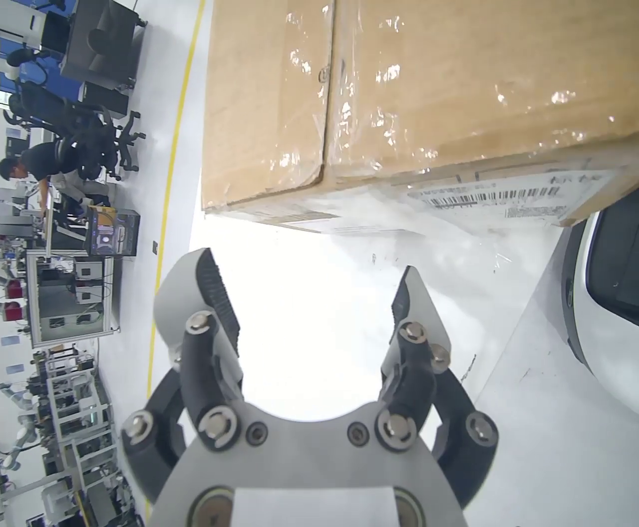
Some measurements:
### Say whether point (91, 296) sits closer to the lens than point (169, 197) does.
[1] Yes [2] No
2

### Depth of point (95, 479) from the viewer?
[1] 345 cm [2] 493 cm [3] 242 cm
1

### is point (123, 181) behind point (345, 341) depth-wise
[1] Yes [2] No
1

